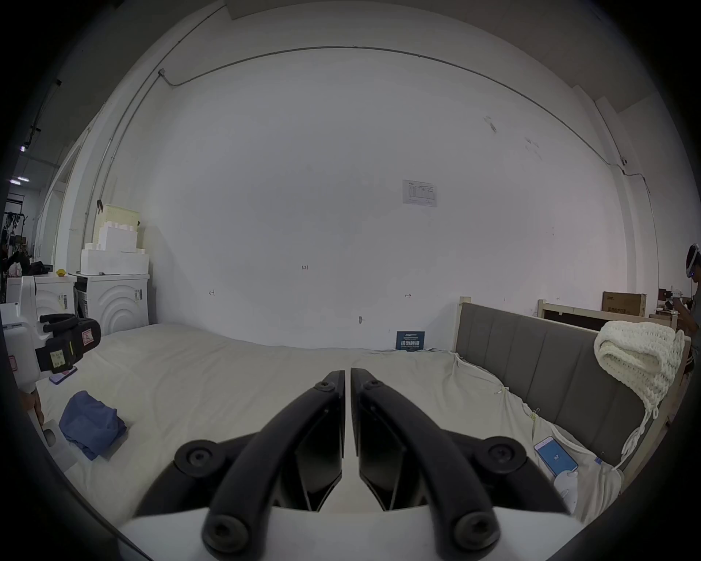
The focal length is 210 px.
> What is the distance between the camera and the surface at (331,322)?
About 46.5 in
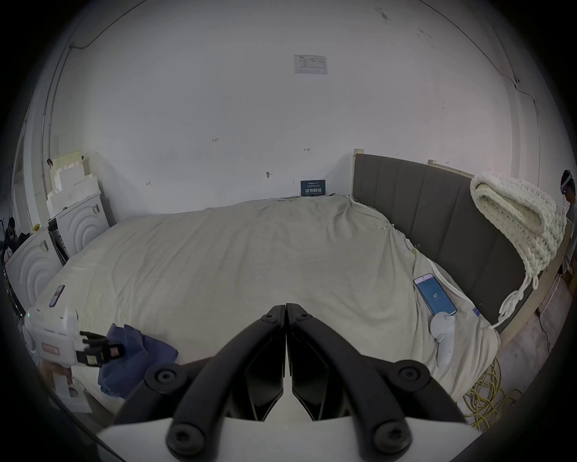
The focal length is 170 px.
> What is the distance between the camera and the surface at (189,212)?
About 41.2 in
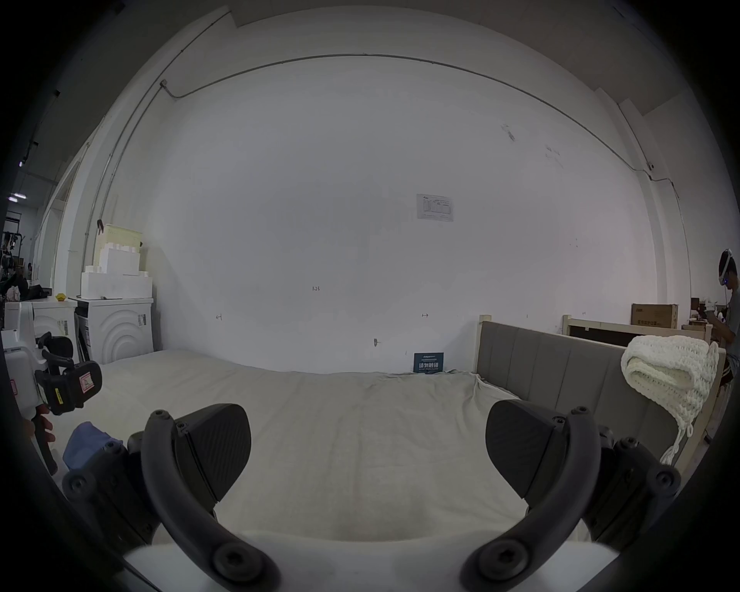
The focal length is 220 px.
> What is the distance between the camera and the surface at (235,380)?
About 33.6 in
